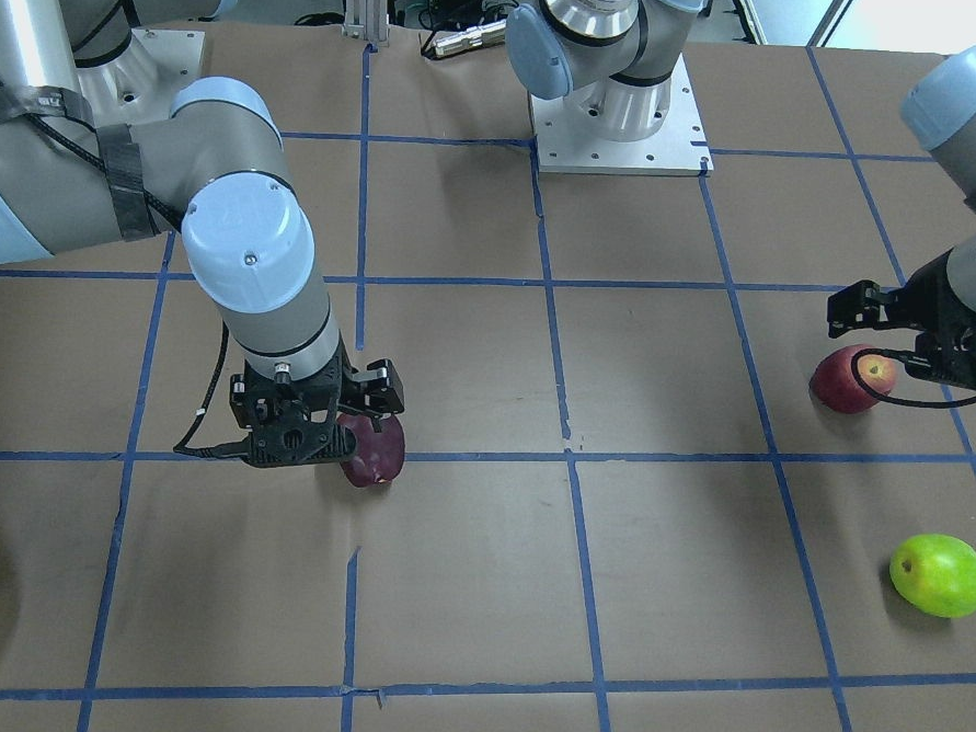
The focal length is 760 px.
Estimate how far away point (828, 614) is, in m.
0.79
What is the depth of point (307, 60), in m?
1.17
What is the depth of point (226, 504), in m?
0.82
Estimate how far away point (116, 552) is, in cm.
78.9
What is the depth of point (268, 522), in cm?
81.0
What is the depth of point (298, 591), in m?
0.78
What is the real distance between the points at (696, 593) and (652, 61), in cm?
65.8
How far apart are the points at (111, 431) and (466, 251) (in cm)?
48.4
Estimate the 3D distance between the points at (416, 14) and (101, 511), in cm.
183.6
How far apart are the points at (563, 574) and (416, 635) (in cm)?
16.5
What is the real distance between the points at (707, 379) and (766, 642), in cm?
30.1
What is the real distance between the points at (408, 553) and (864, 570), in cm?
48.8
